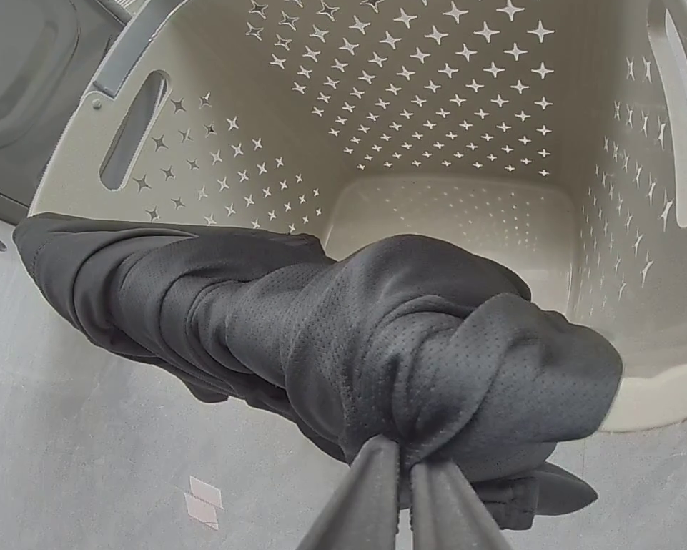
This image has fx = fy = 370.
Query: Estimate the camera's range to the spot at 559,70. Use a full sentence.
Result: The picture puts the spot at 559,70 at a depth of 22.7 centimeters.
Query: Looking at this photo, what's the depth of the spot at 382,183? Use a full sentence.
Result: The distance between the lens and the spot at 382,183 is 50.3 centimeters.
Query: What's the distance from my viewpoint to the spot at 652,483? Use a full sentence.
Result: The spot at 652,483 lies at roughly 27.3 centimeters from the camera.
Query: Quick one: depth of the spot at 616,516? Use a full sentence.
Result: The picture puts the spot at 616,516 at a depth of 28.2 centimeters.
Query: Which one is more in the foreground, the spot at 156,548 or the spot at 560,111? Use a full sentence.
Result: Between the spot at 156,548 and the spot at 560,111, the one more in the foreground is the spot at 560,111.
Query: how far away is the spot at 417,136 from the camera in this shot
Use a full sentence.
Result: Looking through the camera, the spot at 417,136 is about 39.6 centimeters away.
